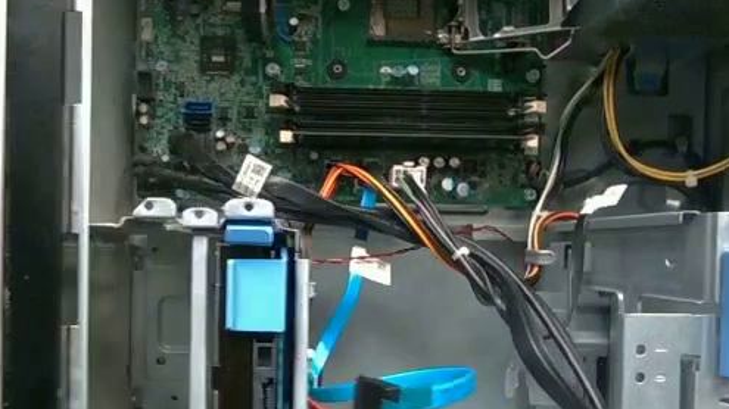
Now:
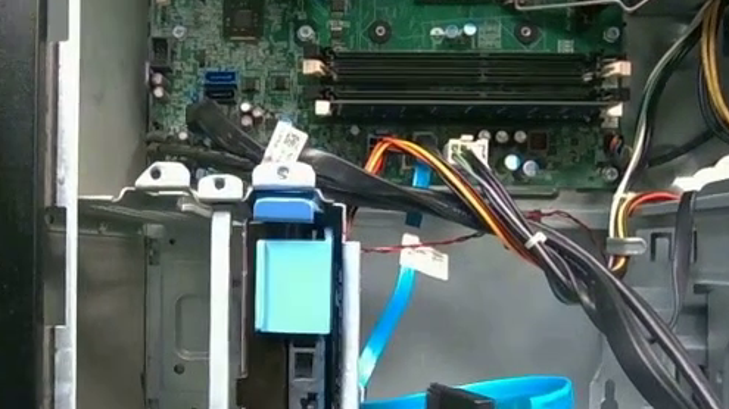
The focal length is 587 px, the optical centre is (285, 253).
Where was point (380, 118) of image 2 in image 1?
[336, 145]
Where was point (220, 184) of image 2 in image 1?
[199, 215]
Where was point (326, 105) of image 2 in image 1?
[289, 134]
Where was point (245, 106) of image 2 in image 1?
[219, 133]
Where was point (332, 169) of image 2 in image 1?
[292, 193]
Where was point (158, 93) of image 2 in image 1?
[143, 120]
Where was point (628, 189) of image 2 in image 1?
[543, 208]
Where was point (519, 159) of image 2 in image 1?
[453, 182]
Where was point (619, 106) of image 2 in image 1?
[535, 139]
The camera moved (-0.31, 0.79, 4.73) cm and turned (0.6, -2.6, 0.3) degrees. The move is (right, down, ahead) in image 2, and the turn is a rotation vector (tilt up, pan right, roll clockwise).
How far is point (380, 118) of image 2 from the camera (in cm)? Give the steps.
Match in image 1: (336, 145)
Lens distortion: small
Corrected for the turn = (336, 145) rotated by (-0.6, 2.6, -0.3) degrees = (362, 150)
Parallax in y = 150 - 118 = 32 px
Pixels from centre = 150 - 253 = -103 px
Depth = (focal length * move down - pixels from centre * move ahead) / parallax = (587 * 0.79 - (-103) * 4.73) / 32 = (463.73 - (-487.19)) / 32 = 950.92 / 32 = 29.7 cm
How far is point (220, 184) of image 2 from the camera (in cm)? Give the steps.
Match in image 1: (199, 215)
Lens distortion: small
Corrected for the turn = (199, 215) rotated by (-0.6, 2.6, -0.3) degrees = (226, 222)
Parallax in y = 222 - 184 = 38 px
Pixels from centre = 222 - 253 = -31 px
Depth = (focal length * move down - pixels from centre * move ahead) / parallax = (587 * 0.79 - (-31) * 4.73) / 38 = (463.73 - (-146.63)) / 38 = 610.36 / 38 = 16.1 cm
